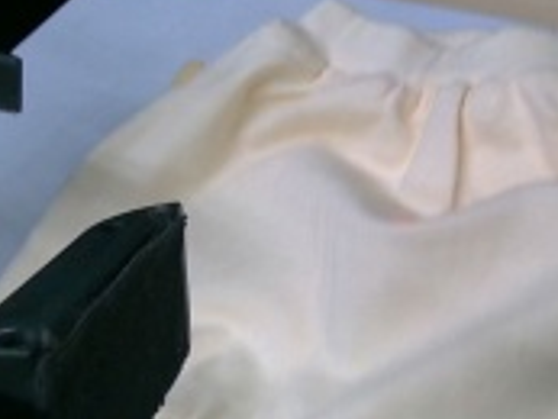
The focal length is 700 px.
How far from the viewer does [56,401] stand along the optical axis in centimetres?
6.9

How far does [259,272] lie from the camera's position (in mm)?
285

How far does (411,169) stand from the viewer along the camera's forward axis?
265 mm

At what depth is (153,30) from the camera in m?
0.49

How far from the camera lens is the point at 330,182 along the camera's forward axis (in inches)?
11.23

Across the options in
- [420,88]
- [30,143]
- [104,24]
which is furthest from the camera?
[104,24]

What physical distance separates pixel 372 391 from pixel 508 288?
52 mm

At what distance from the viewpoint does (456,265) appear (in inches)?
8.48

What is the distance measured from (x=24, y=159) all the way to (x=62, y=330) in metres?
0.41

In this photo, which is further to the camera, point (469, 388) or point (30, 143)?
point (30, 143)

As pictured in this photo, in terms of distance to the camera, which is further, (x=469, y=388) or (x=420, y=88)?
(x=420, y=88)

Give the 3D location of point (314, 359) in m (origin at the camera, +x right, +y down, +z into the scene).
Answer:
(0.013, 0.051, 0.243)

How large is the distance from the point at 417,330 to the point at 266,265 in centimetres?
8.5

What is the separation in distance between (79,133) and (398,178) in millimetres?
242

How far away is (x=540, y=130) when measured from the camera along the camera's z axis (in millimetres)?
238

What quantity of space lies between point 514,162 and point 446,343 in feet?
0.25

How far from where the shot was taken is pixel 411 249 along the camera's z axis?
227mm

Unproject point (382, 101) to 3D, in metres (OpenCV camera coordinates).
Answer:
(0.043, -0.045, 0.288)

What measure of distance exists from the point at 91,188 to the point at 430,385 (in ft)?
0.66

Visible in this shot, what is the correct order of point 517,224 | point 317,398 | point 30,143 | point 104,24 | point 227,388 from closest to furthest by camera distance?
1. point 517,224
2. point 317,398
3. point 227,388
4. point 30,143
5. point 104,24

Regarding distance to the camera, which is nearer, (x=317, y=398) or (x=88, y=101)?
(x=317, y=398)

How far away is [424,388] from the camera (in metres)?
0.20

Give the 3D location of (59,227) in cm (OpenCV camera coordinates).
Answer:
(-10.0, 0.8, 34.6)
